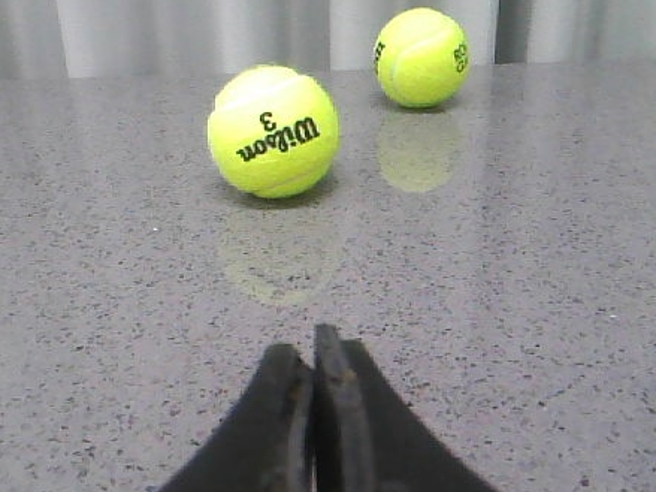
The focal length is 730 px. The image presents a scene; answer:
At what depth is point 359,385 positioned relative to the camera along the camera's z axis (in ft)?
0.340

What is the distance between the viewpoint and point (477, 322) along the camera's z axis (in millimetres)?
282

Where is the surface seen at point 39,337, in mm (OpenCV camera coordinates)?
(-111, 35, 281)

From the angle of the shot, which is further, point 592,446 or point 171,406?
point 171,406

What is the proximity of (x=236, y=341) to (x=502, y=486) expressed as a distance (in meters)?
0.110

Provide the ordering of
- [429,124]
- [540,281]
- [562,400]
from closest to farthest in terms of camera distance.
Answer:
1. [562,400]
2. [540,281]
3. [429,124]

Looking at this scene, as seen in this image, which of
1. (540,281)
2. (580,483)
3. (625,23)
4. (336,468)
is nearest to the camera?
(336,468)

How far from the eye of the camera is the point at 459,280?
0.311 metres

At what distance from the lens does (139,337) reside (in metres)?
0.279

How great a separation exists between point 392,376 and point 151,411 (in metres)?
0.081

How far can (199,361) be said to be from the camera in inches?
10.41

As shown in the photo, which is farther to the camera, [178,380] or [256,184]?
[256,184]

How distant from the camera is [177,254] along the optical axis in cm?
33.9

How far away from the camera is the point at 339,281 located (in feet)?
1.025

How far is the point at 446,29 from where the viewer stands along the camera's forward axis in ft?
1.652

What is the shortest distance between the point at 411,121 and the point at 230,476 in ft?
1.480

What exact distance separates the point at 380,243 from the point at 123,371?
13.6 centimetres

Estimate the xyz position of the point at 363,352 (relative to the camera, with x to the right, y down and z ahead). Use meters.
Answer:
(0.006, 0.017, 0.116)

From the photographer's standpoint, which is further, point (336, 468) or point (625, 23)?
point (625, 23)

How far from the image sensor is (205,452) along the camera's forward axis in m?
0.086

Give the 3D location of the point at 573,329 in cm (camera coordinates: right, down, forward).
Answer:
(9.1, 3.1, 27.5)

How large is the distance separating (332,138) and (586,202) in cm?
13.4

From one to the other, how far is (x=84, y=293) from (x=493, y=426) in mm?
177
